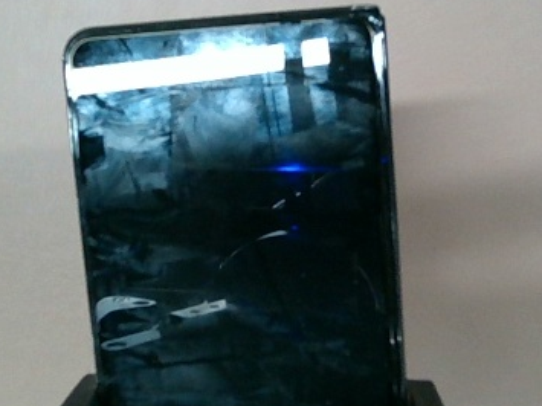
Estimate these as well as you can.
**Do you have the black slab in sight?**
Yes.

**Tell me the distance from the viewpoint to the spot at pixel (240, 193). Measure in meters. Digits only.**
0.139

**What depth does the camera see the spot at pixel (368, 148) at? Measure in meters. Digits only.**
0.135

